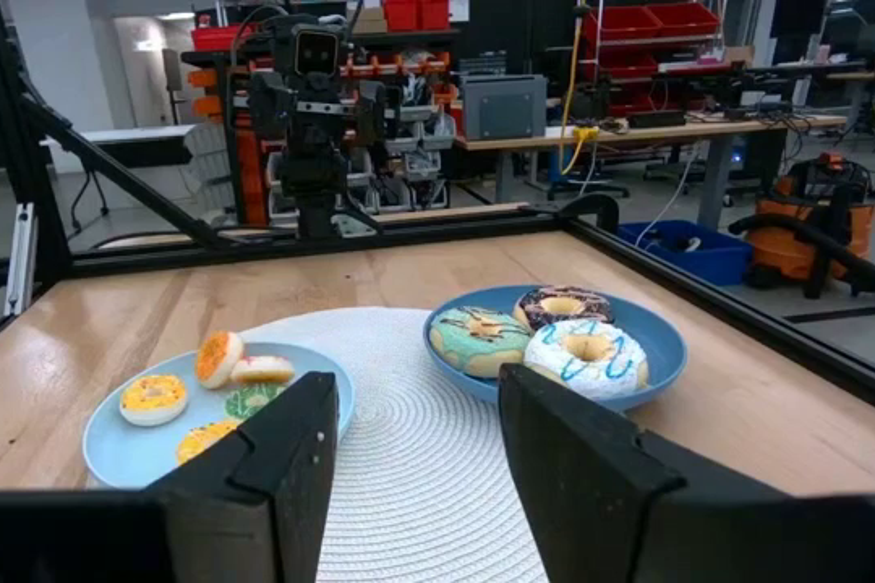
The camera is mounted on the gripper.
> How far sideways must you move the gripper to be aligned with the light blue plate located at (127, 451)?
Left: 174 mm.
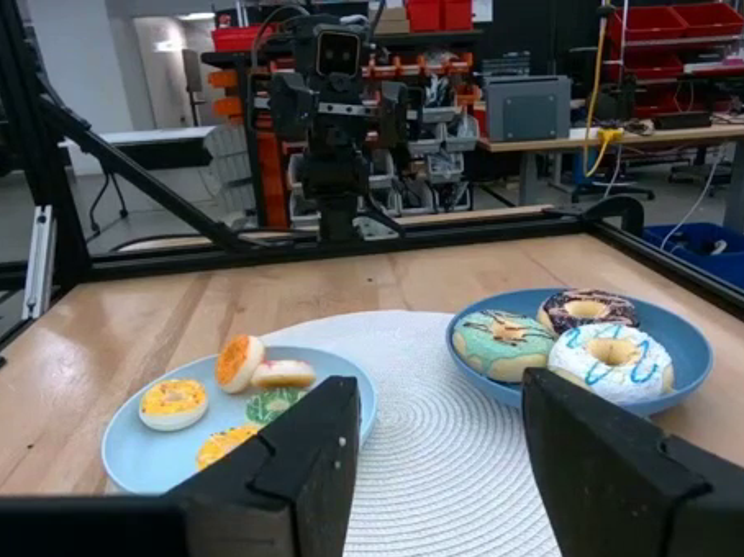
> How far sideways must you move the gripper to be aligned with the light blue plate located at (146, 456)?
Left: 174 mm.
